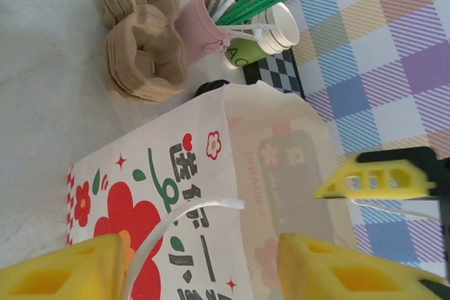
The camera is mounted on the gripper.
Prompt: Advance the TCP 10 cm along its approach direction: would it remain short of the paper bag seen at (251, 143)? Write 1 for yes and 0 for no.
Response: 1

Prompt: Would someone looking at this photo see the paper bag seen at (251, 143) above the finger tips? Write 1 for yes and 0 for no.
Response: 1

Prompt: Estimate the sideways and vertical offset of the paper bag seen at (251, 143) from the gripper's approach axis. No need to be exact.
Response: right: 5 cm; down: 7 cm

